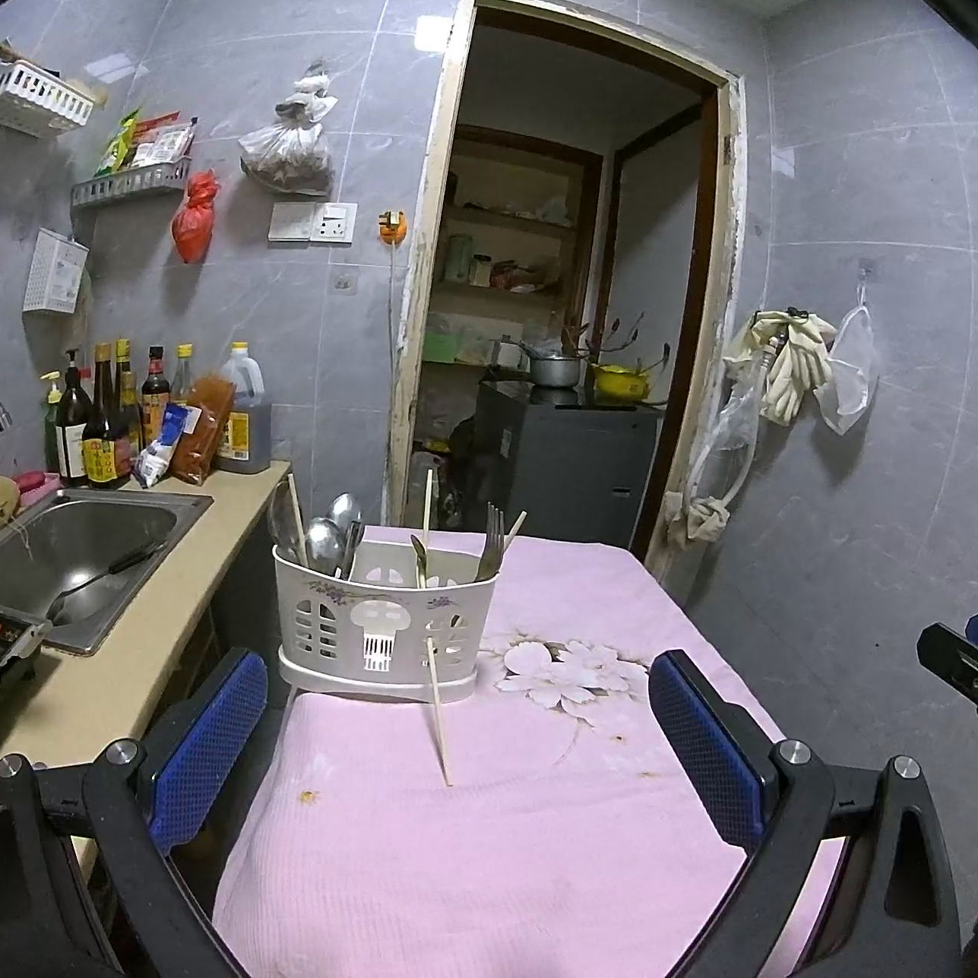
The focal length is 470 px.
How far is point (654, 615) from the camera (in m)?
0.592
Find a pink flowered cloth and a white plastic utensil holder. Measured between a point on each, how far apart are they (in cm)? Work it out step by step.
Pink flowered cloth: pixel (573, 852), depth ≈ 26.4 cm
White plastic utensil holder: pixel (358, 636), depth ≈ 36.6 cm
Offset across the image ≈ 21.6 cm
Depth offset = 36.6 - 26.4 = 10.2 cm
Distance = sqrt(offset across the image^2 + depth offset^2) = sqrt(21.6^2 + 10.2^2) = 23.9 cm
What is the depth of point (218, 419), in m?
0.765
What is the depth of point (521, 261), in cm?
202.6
